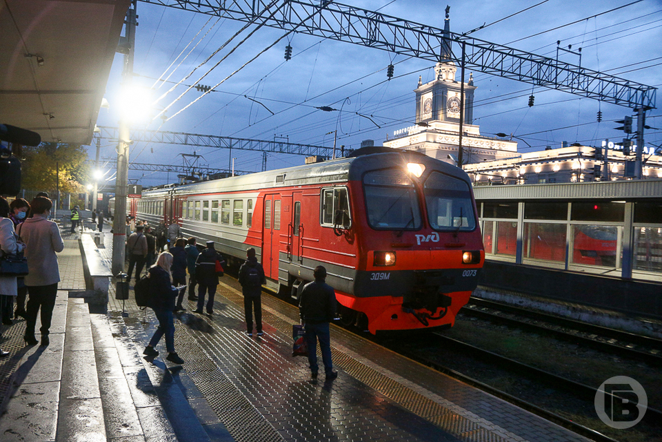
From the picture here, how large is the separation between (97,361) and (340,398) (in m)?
3.28

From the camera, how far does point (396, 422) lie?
5.37m

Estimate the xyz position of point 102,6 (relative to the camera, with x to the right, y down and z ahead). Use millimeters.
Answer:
(-2648, -2480, 5656)

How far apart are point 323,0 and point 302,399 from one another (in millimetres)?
11504

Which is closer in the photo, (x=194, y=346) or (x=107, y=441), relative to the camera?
(x=107, y=441)

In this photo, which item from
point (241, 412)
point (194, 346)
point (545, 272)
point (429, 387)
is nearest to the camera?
point (241, 412)

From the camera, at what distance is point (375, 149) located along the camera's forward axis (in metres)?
9.37

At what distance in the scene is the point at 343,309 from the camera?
9.44m

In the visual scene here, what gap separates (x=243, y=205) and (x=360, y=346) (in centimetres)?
711

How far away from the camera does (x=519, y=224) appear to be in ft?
57.5

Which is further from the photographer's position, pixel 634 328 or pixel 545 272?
pixel 545 272

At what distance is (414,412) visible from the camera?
5.73 meters

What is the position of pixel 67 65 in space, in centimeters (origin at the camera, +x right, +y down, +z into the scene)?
(-409, -240, 757)

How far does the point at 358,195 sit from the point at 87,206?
55.4 m

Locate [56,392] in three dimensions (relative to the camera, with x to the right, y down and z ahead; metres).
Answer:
(-2.62, 1.64, 4.66)

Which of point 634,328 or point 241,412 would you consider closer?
point 241,412

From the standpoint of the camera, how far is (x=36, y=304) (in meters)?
6.11

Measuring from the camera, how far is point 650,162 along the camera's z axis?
65.1 m

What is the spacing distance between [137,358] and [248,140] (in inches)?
1268

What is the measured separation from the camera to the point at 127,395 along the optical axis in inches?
206

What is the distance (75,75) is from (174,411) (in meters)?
5.89

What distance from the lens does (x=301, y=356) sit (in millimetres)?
7891

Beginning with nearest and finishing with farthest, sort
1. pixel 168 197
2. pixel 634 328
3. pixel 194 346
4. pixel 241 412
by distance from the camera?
pixel 241 412
pixel 194 346
pixel 634 328
pixel 168 197
